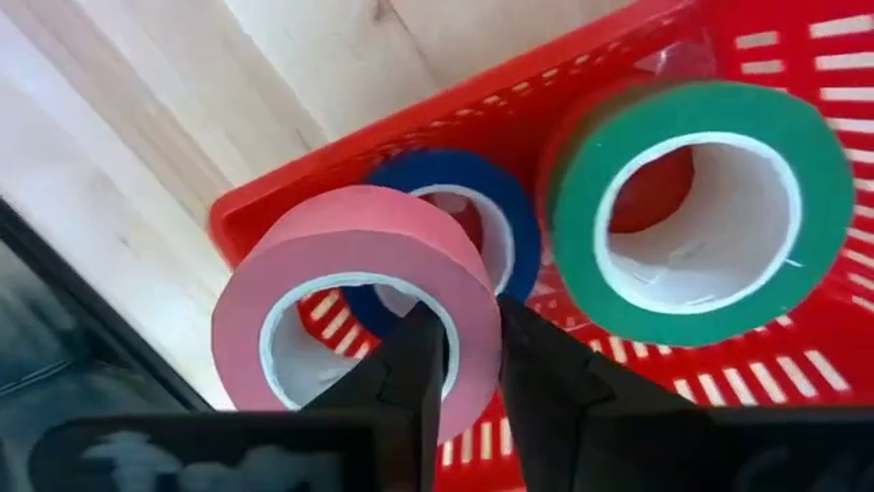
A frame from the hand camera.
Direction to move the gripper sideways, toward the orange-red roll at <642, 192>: right.
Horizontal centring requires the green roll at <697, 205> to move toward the left.
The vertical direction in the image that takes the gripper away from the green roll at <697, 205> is down.
